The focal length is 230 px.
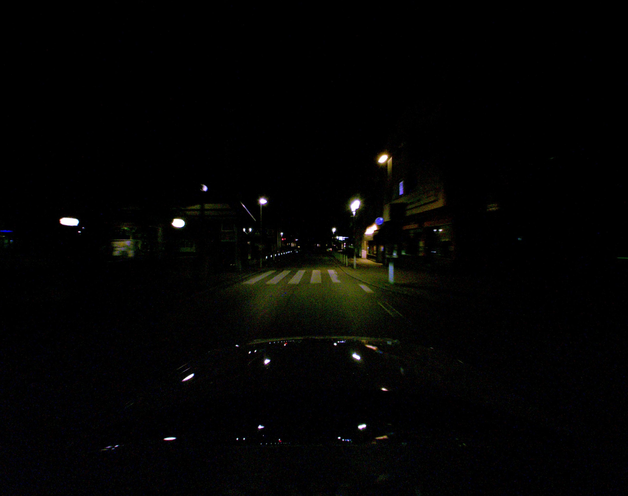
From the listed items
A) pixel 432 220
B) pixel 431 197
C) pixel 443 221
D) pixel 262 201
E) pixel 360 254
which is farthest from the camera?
pixel 360 254

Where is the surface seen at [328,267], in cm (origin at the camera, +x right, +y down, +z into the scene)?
(74, 160, 1780)

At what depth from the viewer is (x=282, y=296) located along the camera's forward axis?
24.5 feet

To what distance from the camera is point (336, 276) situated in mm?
12504

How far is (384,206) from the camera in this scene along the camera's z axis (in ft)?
59.7

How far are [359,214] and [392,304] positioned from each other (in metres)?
32.0

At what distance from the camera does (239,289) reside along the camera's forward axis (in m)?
9.02

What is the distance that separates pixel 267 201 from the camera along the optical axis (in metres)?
17.9

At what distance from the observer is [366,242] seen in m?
28.7

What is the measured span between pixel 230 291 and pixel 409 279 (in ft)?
24.4

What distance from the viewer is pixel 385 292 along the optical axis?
309 inches

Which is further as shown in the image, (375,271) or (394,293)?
(375,271)

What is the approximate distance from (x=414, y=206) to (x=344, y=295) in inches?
316

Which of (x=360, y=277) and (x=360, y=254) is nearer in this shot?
(x=360, y=277)

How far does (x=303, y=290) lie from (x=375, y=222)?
15.9 metres

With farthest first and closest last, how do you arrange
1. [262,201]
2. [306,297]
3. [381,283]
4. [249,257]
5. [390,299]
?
[249,257]
[262,201]
[381,283]
[306,297]
[390,299]

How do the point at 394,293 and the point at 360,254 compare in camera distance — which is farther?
the point at 360,254

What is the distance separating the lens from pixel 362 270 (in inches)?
576

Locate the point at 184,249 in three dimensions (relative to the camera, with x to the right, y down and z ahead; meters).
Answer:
(-27.44, 0.48, 48.12)

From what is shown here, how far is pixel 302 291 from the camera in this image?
829 centimetres

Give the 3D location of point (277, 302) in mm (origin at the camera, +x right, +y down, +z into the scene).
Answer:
(-1166, 1579, 6753)

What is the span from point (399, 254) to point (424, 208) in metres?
6.49

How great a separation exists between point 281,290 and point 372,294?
3.29 metres
